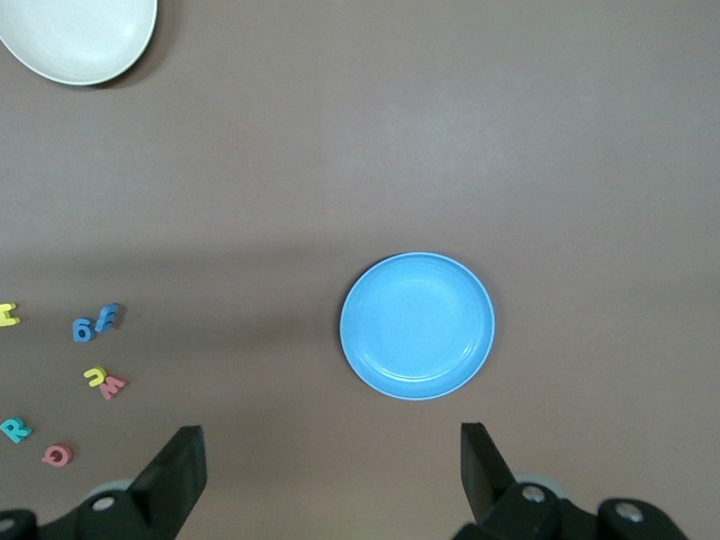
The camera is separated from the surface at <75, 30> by 52 centimeters.
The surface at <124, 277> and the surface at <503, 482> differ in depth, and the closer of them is the surface at <503, 482>.
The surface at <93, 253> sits 57 centimeters from the camera.
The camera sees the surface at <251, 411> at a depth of 61 centimeters.
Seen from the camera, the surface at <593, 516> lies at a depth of 10 centimeters.
